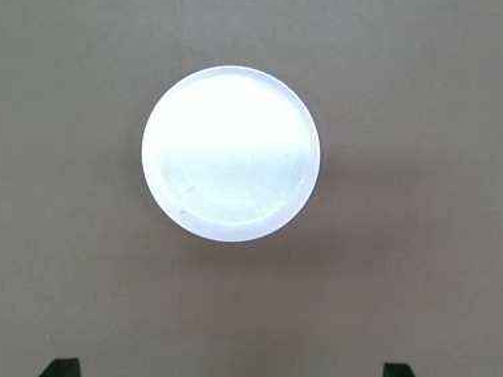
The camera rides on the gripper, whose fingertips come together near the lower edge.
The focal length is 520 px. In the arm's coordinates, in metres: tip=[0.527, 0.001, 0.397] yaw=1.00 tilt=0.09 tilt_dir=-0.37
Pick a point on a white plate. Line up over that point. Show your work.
White plate: at (230, 153)
Going straight down, the gripper lands at: (249, 170)
Error right in the image ≈ -0.020 m
Error up in the image ≈ 0.018 m
Image right, in the arm's axes = (cos(yaw), sin(yaw)) = (cos(1.00), sin(1.00)) = (0.540, 0.841)
Image up, in the arm's axes = (-sin(yaw), cos(yaw)) = (-0.841, 0.540)
Move = error right * image right + error up * image up = -0.020 * (0.540, 0.841) + 0.018 * (-0.841, 0.540) = (-0.026, -0.007) m
Target = tip + move = (0.527, 0.001) + (-0.026, -0.007) = (0.501, -0.006) m
Distance to move = sqrt((-0.026)^2 + (-0.007)^2) = 0.027 m
Lined up already (within 0.02 m)? 0.027 >= 0.02, so no
